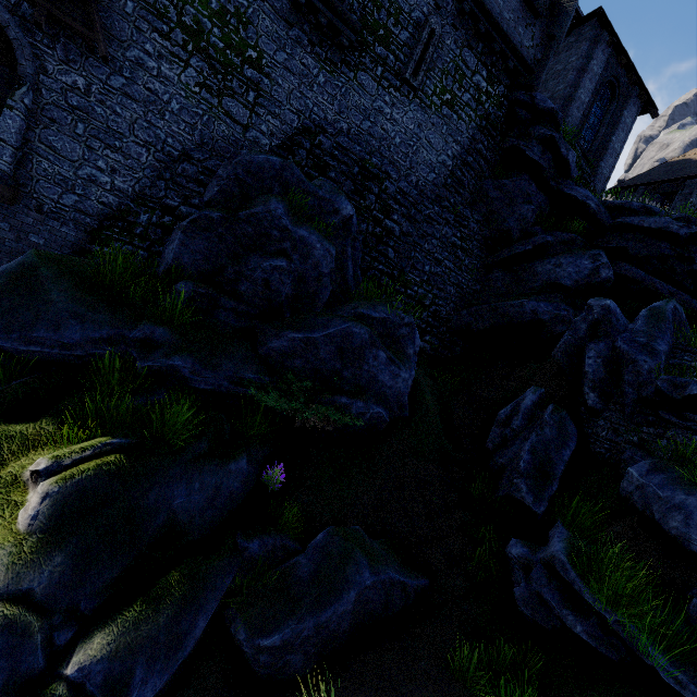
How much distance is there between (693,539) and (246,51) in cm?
1582

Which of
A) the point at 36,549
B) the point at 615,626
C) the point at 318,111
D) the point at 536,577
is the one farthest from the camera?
the point at 318,111

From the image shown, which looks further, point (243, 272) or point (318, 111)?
point (318, 111)

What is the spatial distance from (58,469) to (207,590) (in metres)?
2.69

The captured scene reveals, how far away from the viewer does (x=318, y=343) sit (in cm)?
839

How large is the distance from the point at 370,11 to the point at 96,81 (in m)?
9.31

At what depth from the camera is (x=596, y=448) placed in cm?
976

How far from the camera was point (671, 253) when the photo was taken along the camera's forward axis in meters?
15.0

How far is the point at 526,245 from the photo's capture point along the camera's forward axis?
51.2 ft

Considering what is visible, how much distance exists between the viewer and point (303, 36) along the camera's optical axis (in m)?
11.5

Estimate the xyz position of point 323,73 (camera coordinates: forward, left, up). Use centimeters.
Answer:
(1201, 84, 947)

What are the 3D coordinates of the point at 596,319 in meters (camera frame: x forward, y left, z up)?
(11.26, -8.00, 0.93)

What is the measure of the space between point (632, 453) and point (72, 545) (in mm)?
11171

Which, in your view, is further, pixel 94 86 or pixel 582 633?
pixel 94 86

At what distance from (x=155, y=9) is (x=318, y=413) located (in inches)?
474

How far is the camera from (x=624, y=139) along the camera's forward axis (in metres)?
19.6

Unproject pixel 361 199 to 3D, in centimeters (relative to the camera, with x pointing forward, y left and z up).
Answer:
(1309, -47, 558)

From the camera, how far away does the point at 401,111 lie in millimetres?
13547

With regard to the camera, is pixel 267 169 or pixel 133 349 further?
pixel 267 169

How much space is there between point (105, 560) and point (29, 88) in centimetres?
1150

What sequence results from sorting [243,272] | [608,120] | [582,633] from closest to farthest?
[582,633] < [243,272] < [608,120]

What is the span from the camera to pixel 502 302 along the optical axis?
15055mm

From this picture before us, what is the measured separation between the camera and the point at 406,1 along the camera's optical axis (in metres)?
12.7
